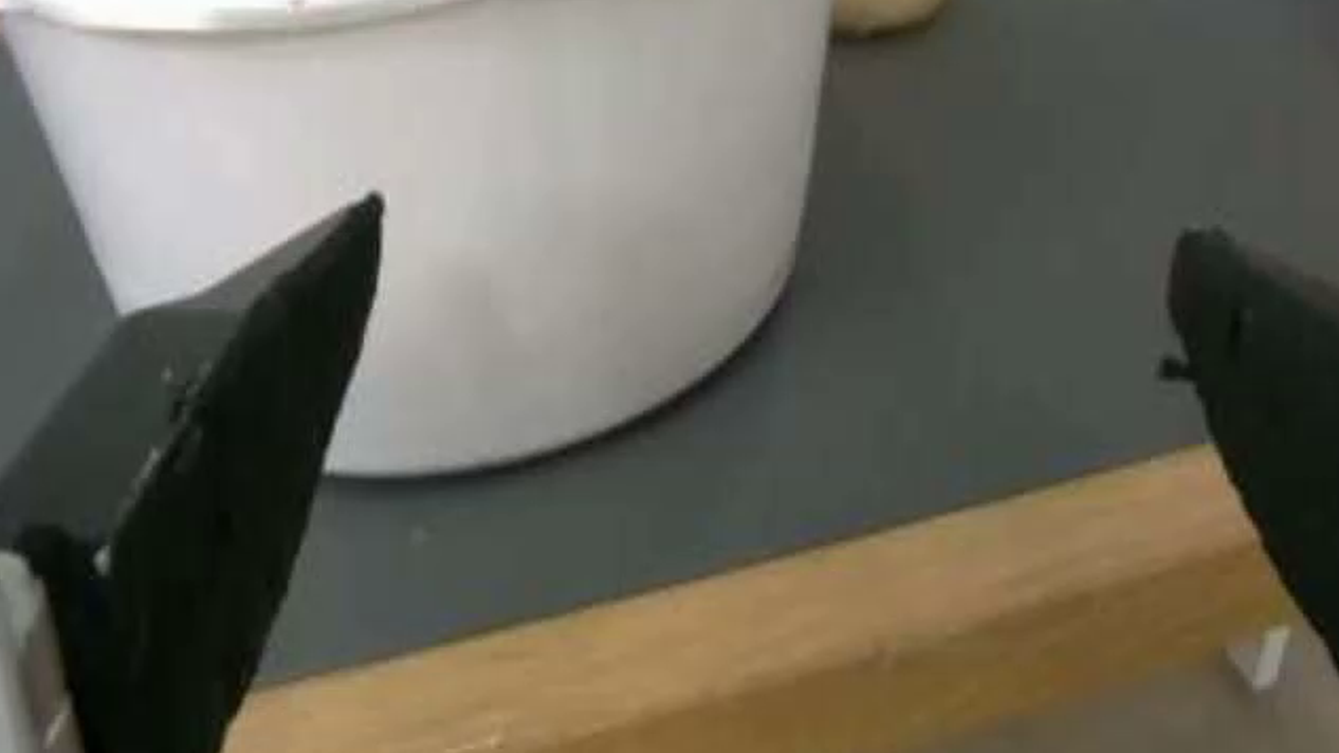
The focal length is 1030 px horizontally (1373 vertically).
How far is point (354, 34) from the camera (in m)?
0.184
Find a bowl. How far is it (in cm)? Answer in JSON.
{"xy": [419, 89], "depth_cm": 19.2}
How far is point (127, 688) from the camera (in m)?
0.079
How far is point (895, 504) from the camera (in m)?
0.236
